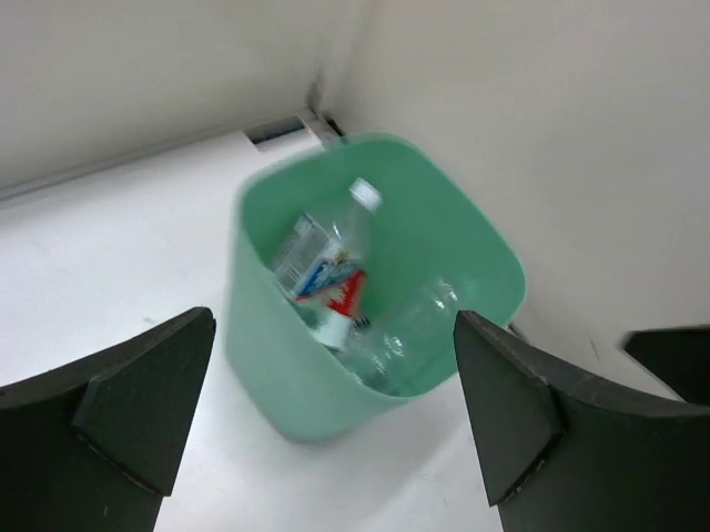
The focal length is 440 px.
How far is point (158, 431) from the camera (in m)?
0.110
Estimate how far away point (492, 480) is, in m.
0.111
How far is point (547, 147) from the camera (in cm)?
58.4
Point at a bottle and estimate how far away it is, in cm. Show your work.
Position in the image: (326, 248)
Edges: (298, 219), (356, 269)
Span in pixels = sqrt((356 - 298)^2 + (269 - 219)^2) = 77 px
Physical span ≈ 8.1 cm
Depth = focal length * physical span / span in pixels = 440 * 8.1 / 77 = 46.3 cm
